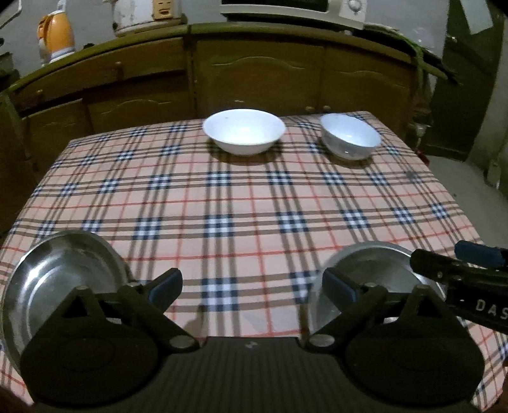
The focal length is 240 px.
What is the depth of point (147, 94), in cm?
60.6
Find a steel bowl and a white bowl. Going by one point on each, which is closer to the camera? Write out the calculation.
Steel bowl: at (67, 260), depth ≈ 24.2 cm
White bowl: at (244, 132), depth ≈ 46.5 cm
Comparison: 24.2 < 46.5
Closer: steel bowl
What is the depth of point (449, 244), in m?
0.296
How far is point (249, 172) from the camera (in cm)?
39.8
